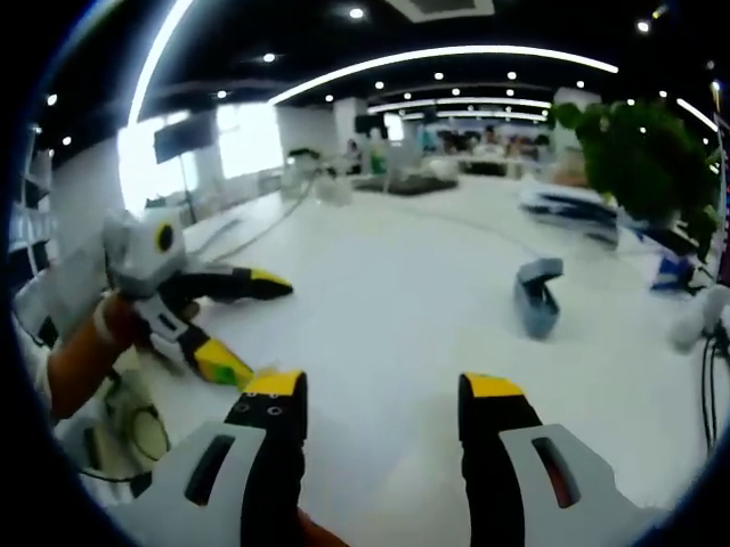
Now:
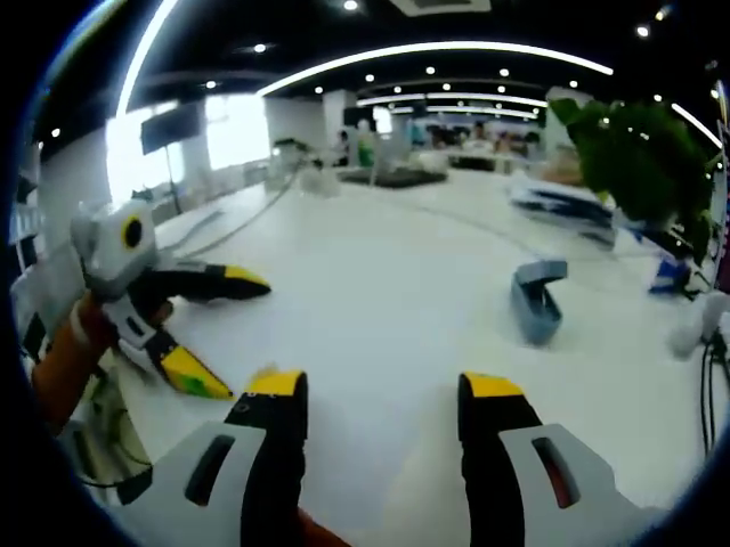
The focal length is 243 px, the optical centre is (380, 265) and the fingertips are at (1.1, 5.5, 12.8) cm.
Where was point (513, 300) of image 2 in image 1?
[516, 299]
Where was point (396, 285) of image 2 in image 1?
[408, 286]
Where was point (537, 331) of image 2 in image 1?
[537, 324]
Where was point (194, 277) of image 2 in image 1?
[221, 279]
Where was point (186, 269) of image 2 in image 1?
[214, 272]
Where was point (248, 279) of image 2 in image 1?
[272, 281]
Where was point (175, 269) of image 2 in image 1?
[203, 272]
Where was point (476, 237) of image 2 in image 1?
[484, 241]
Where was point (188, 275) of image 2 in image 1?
[216, 277]
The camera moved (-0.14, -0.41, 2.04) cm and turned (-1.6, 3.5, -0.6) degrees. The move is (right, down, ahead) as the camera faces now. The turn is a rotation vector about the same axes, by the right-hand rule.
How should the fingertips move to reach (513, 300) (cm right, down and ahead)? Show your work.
Match in image 1: (516, 299)
Lens distortion: too large to triangulate
Estimated depth ≈ 18.2 cm
Right of the camera ≈ 11.3 cm
Down from the camera ≈ 3.0 cm
From the fingertips = (right, down, depth) − fingertips = (11.3, 3.0, 18.2) − (1.1, 5.5, 12.8) = (10.2, -2.5, 5.4) cm
Between the fingers? no
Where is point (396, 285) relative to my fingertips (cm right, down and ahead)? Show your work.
Match in image 1: (408, 286)
Lens distortion: small
Without the rotation = (408, 286) rotated by (1.6, -3.5, 0.6) degrees = (393, 279)
Shift in y = 279 − 285 = -6 px, too small to triangulate
Estimated depth ≈ 22.3 cm
Right of the camera = (x − centre x) × depth ÷ focal length = (396 − 380) × 22.3 ÷ 243 = 1.5 cm
Down from the camera = (y − centre y) × depth ÷ focal length = (285 − 265) × 22.3 ÷ 243 = 1.8 cm
From the fingertips = (right, down, depth) − fingertips = (1.5, 1.8, 22.3) − (1.1, 5.5, 12.8) = (0.4, -3.7, 9.5) cm
Between the fingers? no
